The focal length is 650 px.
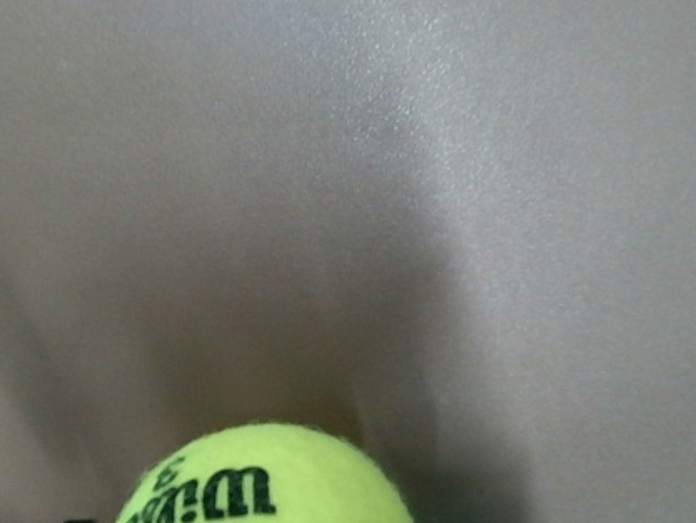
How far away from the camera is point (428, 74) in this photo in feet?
0.495

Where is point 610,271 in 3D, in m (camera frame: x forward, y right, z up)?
(0.157, 0.063, -0.003)

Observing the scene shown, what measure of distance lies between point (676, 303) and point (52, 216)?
0.151m

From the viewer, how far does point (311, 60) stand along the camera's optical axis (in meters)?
0.150

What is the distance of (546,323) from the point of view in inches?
6.20

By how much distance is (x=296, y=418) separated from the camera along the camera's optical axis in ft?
0.520

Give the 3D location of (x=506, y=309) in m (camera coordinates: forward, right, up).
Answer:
(0.157, 0.038, -0.012)

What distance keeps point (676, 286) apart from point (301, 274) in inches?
3.57

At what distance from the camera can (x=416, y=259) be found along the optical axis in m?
0.155

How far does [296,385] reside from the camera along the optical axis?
158 mm

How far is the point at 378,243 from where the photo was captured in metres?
0.155

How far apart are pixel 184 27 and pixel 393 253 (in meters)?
0.070

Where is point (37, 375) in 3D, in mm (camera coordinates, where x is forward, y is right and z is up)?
(156, -77, -28)

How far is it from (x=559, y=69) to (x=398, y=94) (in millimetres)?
37

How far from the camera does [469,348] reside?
6.21 inches

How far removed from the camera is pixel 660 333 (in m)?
0.158

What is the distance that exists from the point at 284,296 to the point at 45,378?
0.206ft
